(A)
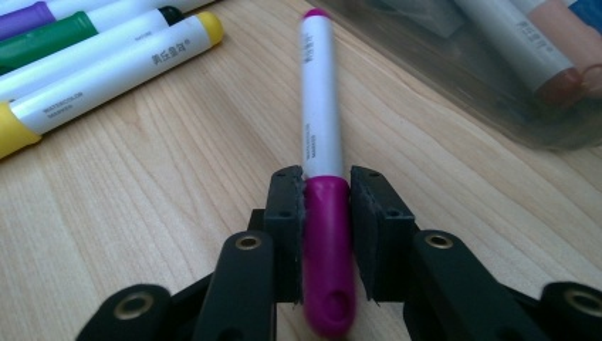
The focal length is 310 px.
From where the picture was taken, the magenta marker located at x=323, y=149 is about 9.6 cm away.
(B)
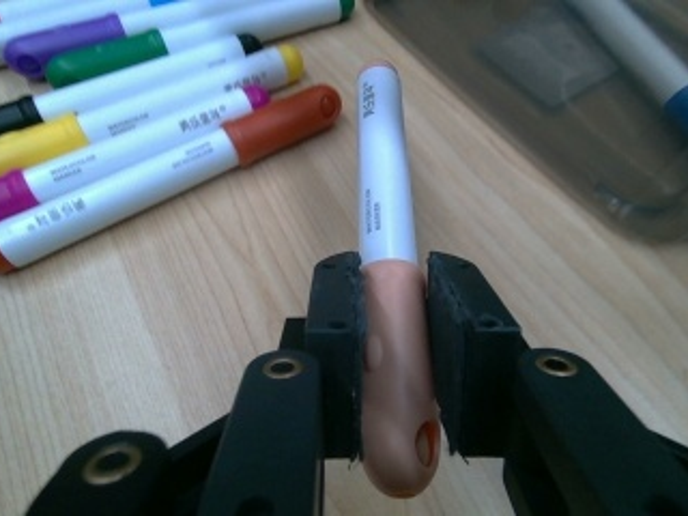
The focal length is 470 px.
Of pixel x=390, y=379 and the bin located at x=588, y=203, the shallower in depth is pixel x=390, y=379.
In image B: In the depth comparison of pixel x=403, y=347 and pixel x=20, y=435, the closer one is pixel x=403, y=347.
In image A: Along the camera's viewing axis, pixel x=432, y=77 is 14.3 cm out.
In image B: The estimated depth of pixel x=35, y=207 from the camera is 15.6 cm.
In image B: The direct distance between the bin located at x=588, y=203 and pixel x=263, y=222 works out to 12.2 cm.
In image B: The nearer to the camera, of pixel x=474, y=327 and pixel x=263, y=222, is pixel x=474, y=327.
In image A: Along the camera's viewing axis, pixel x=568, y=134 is 12.8 cm out.
